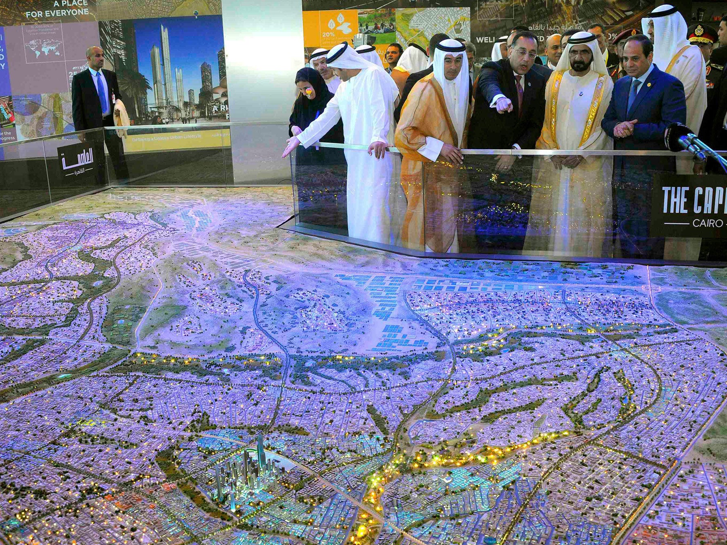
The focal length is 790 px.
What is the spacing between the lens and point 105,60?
1007 cm

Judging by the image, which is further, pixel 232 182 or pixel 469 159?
pixel 232 182

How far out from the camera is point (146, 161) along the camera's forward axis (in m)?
8.92

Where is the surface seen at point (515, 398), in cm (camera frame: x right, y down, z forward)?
(60, 50, 317)

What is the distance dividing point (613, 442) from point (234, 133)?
7037 millimetres

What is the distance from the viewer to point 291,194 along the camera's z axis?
838 centimetres

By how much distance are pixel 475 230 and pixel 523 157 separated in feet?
1.90

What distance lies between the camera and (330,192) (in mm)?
5901

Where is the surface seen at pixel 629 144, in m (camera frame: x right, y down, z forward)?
(1.63, -0.78, 4.88)

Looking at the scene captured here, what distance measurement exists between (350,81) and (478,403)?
3.19 metres

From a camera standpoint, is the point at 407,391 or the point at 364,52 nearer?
the point at 407,391

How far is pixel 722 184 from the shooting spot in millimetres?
4667

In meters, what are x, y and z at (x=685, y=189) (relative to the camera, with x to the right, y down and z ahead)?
(1.90, -0.49, 4.71)

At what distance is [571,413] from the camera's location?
3.02 metres

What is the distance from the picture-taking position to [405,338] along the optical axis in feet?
12.6

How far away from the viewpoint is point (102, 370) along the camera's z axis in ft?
11.8

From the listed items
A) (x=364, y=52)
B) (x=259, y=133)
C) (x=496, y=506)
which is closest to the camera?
(x=496, y=506)

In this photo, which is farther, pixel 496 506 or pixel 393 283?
pixel 393 283

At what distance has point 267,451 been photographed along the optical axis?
2803 mm

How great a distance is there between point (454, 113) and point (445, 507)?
11.3 feet

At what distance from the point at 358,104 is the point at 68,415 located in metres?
3.28

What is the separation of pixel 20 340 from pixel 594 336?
2.85 m

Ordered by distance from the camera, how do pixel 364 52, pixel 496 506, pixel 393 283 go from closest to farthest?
pixel 496 506, pixel 393 283, pixel 364 52
